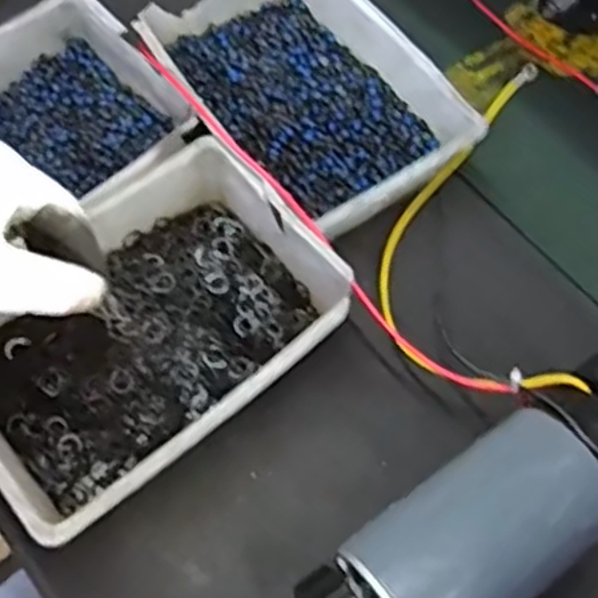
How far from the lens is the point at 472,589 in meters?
0.390

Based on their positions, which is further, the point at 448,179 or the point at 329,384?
the point at 448,179

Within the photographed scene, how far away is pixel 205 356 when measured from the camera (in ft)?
1.552

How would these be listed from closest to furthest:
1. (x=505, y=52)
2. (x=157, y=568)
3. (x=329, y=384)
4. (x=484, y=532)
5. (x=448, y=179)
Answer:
(x=484, y=532), (x=157, y=568), (x=329, y=384), (x=448, y=179), (x=505, y=52)

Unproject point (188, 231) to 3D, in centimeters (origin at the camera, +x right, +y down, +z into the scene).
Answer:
(-6.6, -4.1, 51.1)

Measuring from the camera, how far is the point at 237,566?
1.447 ft

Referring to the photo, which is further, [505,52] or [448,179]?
[505,52]

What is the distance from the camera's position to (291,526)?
0.448m

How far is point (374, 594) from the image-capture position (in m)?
0.386

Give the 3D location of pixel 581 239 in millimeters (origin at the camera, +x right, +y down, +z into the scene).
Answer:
(190, -40, 569)

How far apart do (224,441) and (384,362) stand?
10.5 cm

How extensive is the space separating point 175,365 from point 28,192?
0.452 ft

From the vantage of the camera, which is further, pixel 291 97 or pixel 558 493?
pixel 291 97

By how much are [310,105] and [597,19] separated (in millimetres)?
243

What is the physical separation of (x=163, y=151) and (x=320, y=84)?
0.139 m

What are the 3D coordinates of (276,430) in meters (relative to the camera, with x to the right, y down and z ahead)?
(-0.012, 0.073, 0.474)

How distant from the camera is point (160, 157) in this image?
0.496 metres

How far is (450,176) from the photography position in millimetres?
564

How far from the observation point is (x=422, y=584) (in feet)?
1.274

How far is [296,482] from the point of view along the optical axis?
46.0 centimetres

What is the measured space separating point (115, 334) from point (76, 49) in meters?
0.220

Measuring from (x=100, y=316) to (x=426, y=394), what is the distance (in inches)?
7.46

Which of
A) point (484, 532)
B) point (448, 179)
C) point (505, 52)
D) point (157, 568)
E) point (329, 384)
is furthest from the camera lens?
point (505, 52)
